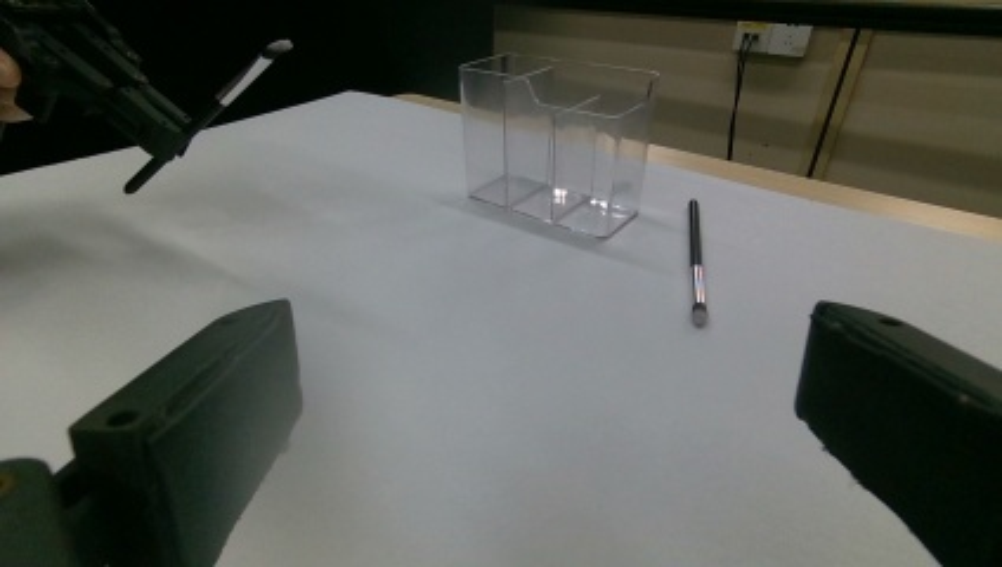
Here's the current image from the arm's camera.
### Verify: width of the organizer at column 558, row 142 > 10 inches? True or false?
False

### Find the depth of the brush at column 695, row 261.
12.6 inches

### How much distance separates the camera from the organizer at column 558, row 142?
13.2 inches

